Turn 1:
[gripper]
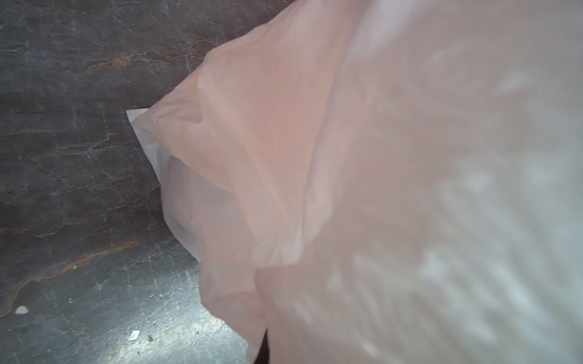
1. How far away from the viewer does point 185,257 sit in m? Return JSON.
{"result_m": 0.208}
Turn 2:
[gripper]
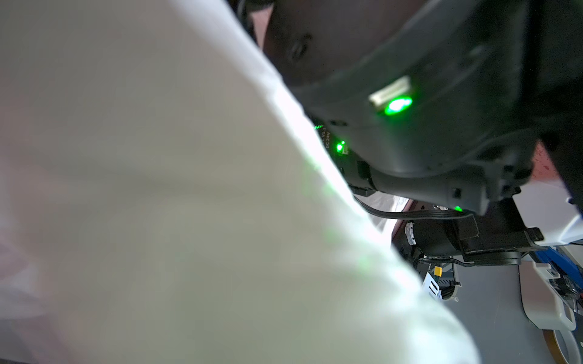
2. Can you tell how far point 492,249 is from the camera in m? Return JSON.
{"result_m": 0.221}
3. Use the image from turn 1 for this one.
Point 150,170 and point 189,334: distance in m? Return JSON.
{"result_m": 0.157}
